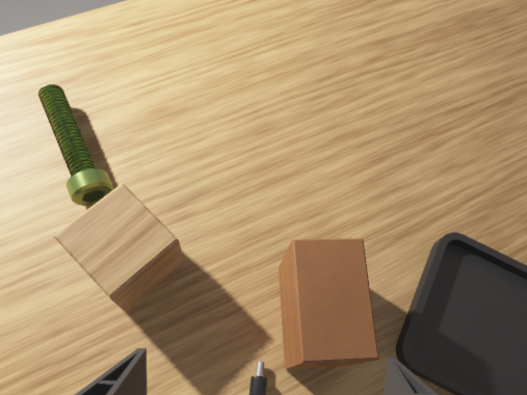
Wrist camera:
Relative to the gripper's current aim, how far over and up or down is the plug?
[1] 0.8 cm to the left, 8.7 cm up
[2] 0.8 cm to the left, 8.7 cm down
[2] 0.8 cm to the left, 8.7 cm down
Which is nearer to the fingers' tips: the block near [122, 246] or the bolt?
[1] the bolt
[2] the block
[2] the block
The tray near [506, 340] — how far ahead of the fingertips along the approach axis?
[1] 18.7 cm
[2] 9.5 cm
[1] 18.7 cm
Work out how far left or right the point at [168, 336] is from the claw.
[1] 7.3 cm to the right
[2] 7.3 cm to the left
[2] 7.3 cm to the left
